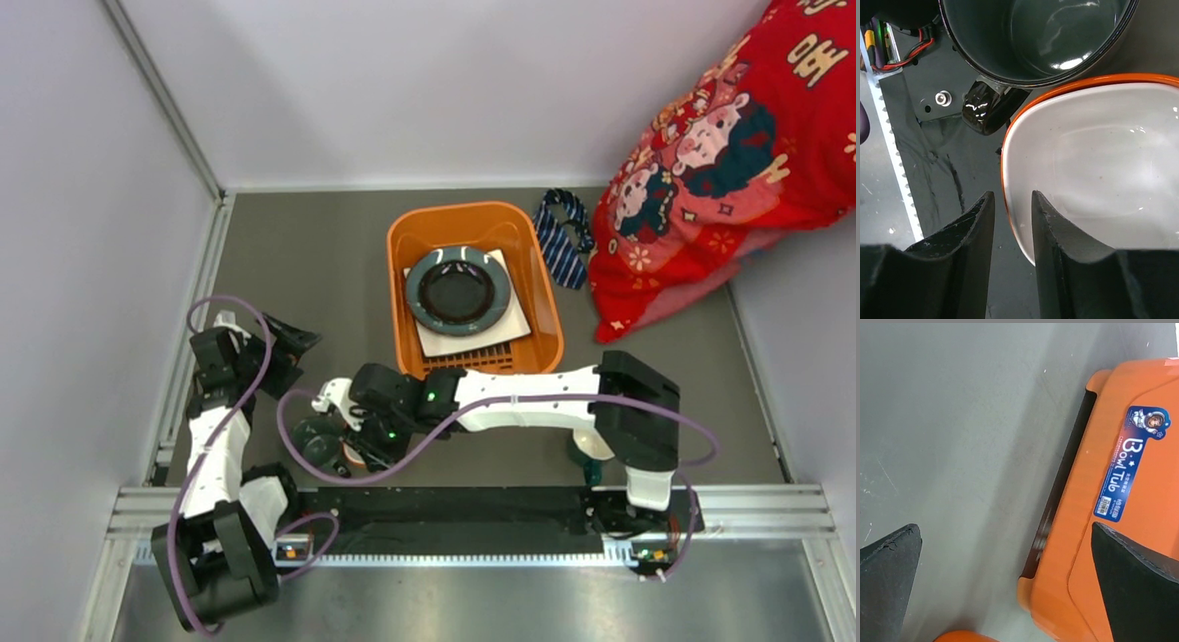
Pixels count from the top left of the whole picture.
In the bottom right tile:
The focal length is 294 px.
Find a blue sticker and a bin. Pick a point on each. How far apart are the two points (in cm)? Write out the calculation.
Blue sticker: pixel (1134, 462), depth ≈ 28.5 cm
Bin: pixel (1164, 492), depth ≈ 26.2 cm
Difference in the image plane ≈ 3.4 cm
Depth difference = 28.5 - 26.2 = 2.3 cm
Straight-line distance = √(difference in the image plane² + depth difference²) = √(3.4² + 2.3²) = 4.1 cm
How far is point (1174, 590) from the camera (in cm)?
7.4
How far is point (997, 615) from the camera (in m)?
0.336
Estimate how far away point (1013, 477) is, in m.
0.291
